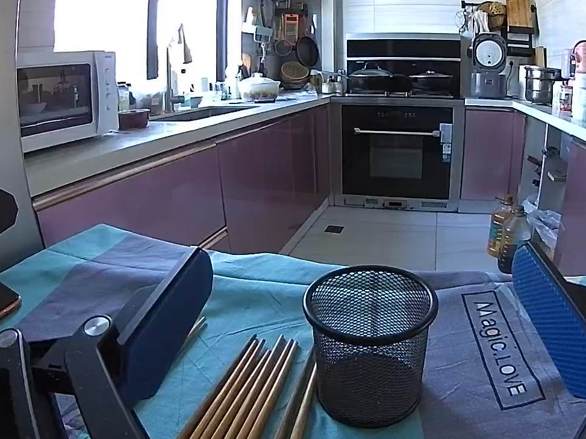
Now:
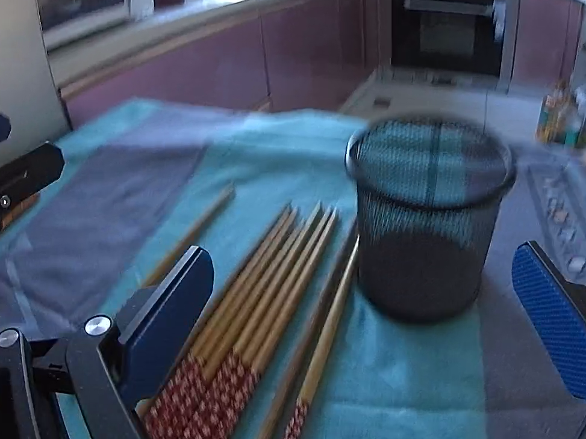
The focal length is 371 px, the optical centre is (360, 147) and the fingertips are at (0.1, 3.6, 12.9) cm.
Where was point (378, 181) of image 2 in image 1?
[329, 322]
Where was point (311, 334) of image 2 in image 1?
[281, 438]
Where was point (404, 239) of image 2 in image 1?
[354, 363]
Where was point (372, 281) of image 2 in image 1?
[329, 397]
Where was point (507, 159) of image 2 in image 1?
[432, 298]
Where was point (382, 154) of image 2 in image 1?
[331, 298]
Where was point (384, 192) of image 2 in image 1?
[334, 330]
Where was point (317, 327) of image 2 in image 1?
[286, 433]
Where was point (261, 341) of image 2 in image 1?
out of view
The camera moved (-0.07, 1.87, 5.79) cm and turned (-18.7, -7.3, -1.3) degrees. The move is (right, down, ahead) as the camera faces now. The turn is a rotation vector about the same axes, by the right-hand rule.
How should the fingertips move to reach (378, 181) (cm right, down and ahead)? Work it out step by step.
In image 1: (329, 322)
Lens distortion: too large to triangulate
Depth: about 21.1 cm
Right of the camera = (x - centre x) * depth / focal length = (378 - 360) * 21.1 / 371 = 1.0 cm
Down from the camera = (y - centre y) * depth / focal length = (181 - 147) * 21.1 / 371 = 1.9 cm
From the fingertips = (right, down, depth) - fingertips = (1.0, 1.9, 21.1) - (0.1, 3.6, 12.9) = (0.9, -1.7, 8.2) cm
Between the fingers? no
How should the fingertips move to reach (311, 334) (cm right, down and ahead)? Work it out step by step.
In image 1: (281, 438)
Lens distortion: too large to triangulate
Depth: about 19.2 cm
Right of the camera: about -2.8 cm
Down from the camera: about 10.8 cm
From the fingertips = (right, down, depth) - fingertips = (-2.8, 10.8, 19.2) - (0.1, 3.6, 12.9) = (-2.9, 7.2, 6.3) cm
Between the fingers? no
